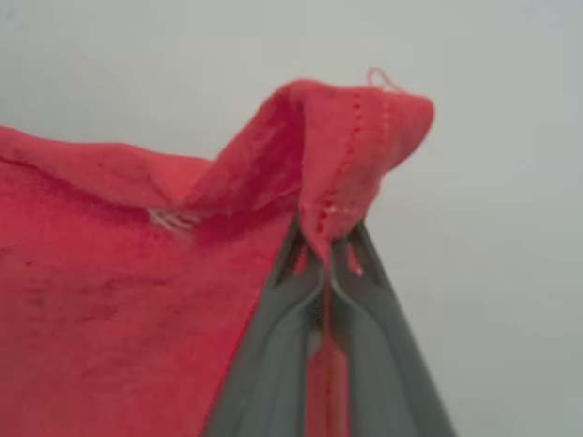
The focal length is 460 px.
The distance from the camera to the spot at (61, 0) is 0.361 m.
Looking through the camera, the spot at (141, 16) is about 0.344 m away.
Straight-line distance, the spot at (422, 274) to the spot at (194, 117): 0.217 m.
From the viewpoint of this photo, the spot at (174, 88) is 0.357 m away.
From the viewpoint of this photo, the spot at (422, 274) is 0.359 m away.
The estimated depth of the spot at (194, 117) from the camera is 0.361 m.
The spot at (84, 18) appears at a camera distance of 0.360 m.
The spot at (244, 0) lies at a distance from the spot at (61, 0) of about 0.150 m.
